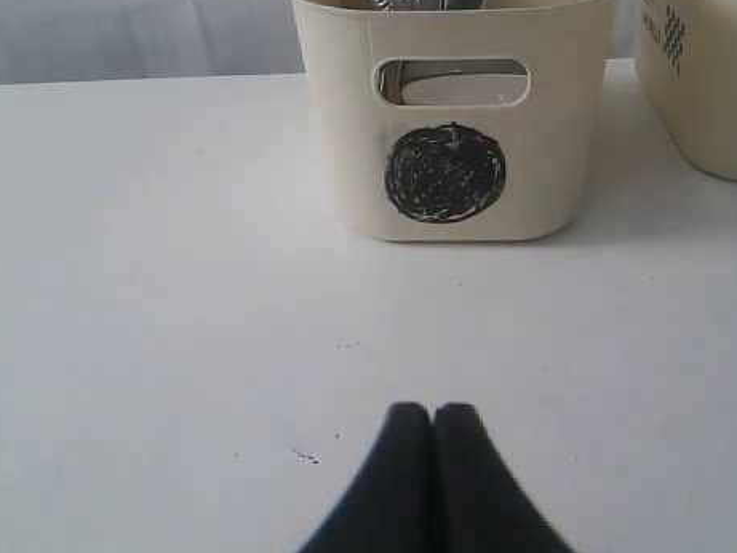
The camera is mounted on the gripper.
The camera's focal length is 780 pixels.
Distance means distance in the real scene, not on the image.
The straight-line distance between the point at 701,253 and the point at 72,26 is 61 cm.
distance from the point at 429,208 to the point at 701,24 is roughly 20 cm
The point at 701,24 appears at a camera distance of 46 cm.
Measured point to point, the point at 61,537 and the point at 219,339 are 12 cm apart.
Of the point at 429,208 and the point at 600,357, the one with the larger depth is the point at 429,208.
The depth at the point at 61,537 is 32 cm.
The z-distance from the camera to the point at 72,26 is 77 cm.
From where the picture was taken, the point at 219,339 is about 41 cm away.
